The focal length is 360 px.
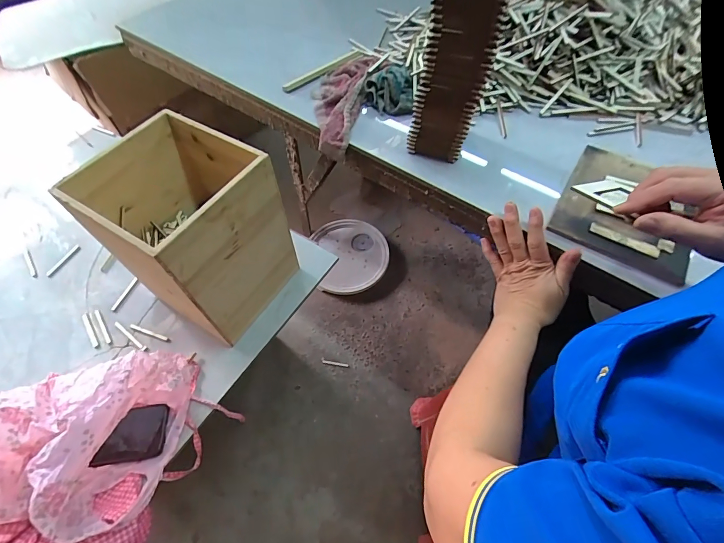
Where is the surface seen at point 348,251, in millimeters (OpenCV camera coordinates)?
(-47, -71, 1281)

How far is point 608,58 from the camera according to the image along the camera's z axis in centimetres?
60.6

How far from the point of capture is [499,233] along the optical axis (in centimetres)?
48.5

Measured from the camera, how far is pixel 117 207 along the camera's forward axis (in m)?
0.532

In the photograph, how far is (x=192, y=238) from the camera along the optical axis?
438mm

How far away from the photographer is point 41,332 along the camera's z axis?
0.652 m

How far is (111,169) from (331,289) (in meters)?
0.754

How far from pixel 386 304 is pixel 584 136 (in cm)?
75.2

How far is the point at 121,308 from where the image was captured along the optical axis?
67.4 cm

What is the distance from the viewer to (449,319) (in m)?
1.163

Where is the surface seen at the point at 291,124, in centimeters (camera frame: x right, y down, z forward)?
(-12.4, -25.7, 62.7)

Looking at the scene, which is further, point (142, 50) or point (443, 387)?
point (443, 387)

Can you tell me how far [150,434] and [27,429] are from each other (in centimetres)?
21.2

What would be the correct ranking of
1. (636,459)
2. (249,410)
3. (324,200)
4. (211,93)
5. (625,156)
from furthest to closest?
(324,200)
(249,410)
(211,93)
(625,156)
(636,459)

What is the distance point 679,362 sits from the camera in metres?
0.189

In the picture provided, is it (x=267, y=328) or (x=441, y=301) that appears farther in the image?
(x=441, y=301)

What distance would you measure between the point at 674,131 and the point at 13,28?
67.26 inches

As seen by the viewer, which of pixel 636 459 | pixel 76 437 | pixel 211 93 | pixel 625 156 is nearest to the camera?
pixel 636 459

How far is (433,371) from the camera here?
1068mm

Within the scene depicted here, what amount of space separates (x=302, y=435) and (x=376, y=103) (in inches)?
32.72

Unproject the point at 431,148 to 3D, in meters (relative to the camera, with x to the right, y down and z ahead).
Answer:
(0.102, -0.182, 0.530)

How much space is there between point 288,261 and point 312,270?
65 millimetres

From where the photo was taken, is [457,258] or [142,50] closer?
[142,50]
